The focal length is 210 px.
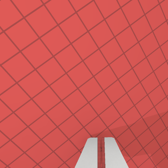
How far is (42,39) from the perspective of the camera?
0.097 metres

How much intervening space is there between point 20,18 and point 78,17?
2.6cm

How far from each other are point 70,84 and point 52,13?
35 mm

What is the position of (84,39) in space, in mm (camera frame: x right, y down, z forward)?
(0, -22, 103)

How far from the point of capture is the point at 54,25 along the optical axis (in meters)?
0.097

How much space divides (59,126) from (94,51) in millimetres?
44

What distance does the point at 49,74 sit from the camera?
102mm

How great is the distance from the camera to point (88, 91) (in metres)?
0.111

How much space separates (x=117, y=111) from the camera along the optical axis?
0.393ft

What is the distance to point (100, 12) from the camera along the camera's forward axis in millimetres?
101

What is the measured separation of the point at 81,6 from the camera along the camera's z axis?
9.8 centimetres

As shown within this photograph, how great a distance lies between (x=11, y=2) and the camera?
90mm

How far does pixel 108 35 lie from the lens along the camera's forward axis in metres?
0.105

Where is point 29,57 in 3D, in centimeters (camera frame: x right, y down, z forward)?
(-2.5, -1.2, 9.8)

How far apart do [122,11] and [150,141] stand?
3.35 inches

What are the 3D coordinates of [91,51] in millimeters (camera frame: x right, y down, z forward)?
(4, -17, 105)
